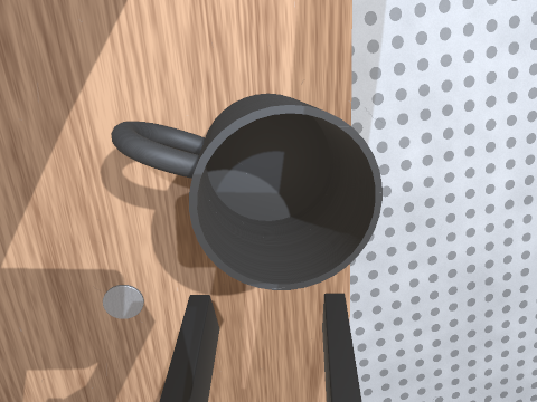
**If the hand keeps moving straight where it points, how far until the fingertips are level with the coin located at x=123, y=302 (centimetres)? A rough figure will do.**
About 7 centimetres.

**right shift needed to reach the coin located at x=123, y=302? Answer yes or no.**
No.

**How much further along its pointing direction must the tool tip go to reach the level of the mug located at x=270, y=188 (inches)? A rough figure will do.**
Roughly 4 inches ahead of the tips.

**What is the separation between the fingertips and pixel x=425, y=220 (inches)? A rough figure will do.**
About 7 inches.

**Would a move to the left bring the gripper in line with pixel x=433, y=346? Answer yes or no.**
No.

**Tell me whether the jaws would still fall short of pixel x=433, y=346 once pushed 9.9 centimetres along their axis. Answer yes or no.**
No.

